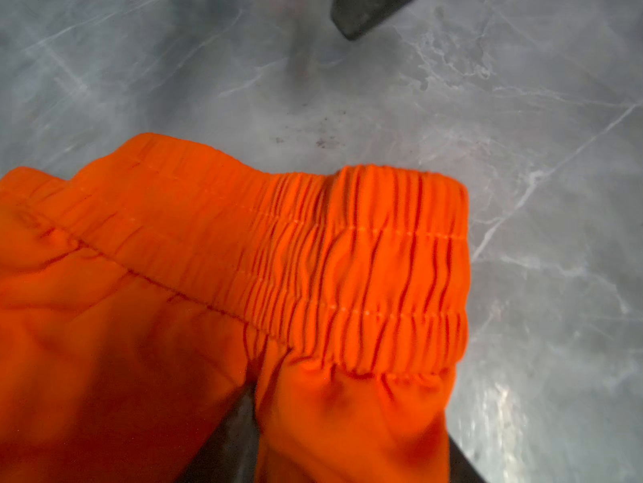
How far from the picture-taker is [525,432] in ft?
0.28

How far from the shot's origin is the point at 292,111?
0.14 metres

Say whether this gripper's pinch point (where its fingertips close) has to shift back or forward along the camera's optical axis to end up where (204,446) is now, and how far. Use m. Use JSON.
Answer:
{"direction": "back", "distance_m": 0.026}

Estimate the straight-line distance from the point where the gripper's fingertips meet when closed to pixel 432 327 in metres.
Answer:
0.04

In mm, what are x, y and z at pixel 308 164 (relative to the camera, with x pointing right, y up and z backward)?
(-6, 34, -129)

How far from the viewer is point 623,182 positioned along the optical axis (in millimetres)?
115

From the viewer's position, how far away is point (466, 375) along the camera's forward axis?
0.305 feet

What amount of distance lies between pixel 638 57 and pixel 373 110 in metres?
0.15

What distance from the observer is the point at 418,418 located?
2.90 inches

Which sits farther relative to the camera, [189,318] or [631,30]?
[631,30]

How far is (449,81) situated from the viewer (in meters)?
0.14

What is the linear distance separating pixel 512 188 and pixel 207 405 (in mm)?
148

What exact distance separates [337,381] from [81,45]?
0.23 metres

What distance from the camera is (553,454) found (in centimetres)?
8.3

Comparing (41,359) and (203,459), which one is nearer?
(203,459)

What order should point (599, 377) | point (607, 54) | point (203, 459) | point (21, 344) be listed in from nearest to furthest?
1. point (203, 459)
2. point (599, 377)
3. point (21, 344)
4. point (607, 54)

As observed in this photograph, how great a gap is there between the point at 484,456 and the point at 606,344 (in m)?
0.06

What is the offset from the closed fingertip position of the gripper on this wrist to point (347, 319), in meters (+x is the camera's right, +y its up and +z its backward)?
(0.007, 0.025, -0.003)

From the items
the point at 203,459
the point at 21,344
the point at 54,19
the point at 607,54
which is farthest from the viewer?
the point at 54,19

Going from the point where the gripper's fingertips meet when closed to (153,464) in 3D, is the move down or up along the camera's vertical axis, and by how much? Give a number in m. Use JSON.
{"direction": "down", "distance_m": 0.017}

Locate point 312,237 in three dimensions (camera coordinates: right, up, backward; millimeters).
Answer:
(-4, 1, -110)

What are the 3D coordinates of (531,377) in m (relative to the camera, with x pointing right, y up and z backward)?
(0.074, -0.045, -0.091)

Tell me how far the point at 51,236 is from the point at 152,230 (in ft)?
0.15

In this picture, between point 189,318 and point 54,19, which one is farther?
point 54,19

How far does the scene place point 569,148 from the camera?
0.12 m

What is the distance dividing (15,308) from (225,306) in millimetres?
89

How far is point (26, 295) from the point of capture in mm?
117
